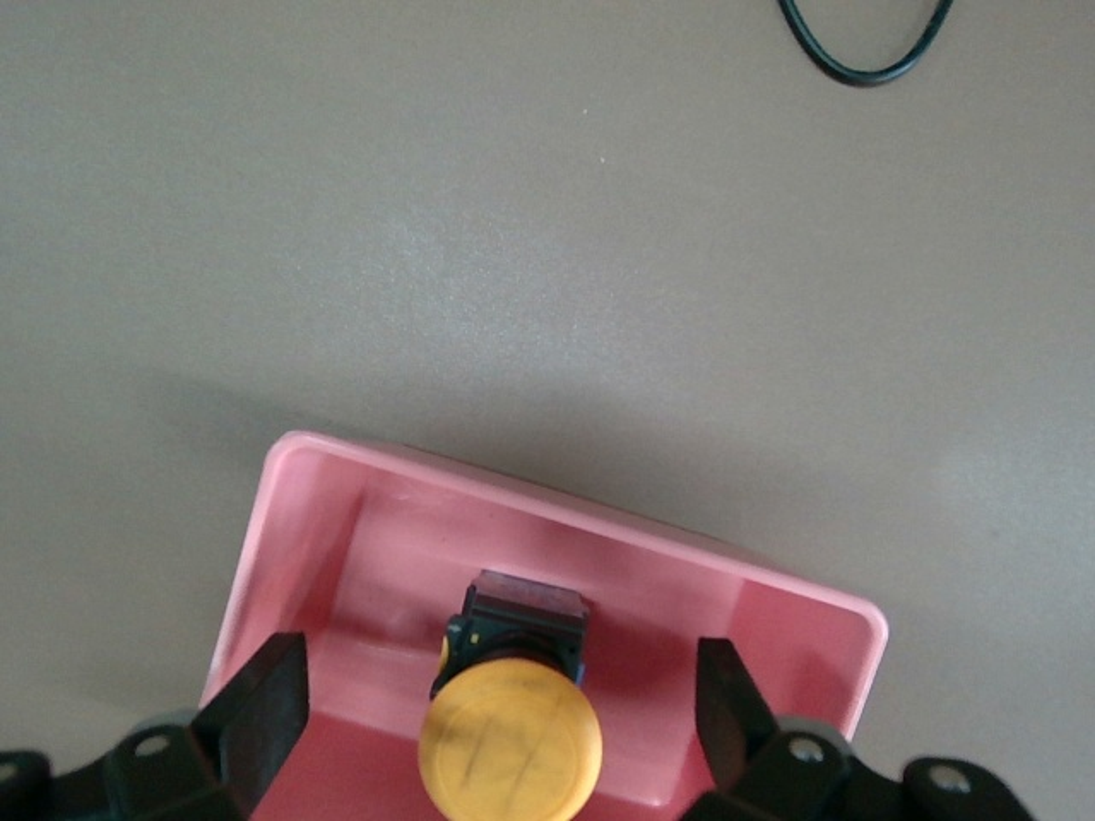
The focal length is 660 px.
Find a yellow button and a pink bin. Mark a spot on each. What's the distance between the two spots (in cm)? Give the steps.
Yellow button: pixel (510, 734), depth ≈ 13.7 cm
Pink bin: pixel (370, 537), depth ≈ 21.5 cm
Gap across the image ≈ 5.7 cm
Depth gap = 21.5 - 13.7 = 7.8 cm
Distance = sqrt(gap across the image^2 + depth gap^2) = sqrt(5.7^2 + 7.8^2) = 9.7 cm
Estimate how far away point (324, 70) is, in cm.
20.7
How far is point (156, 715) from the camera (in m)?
0.218
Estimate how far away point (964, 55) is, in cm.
21.2
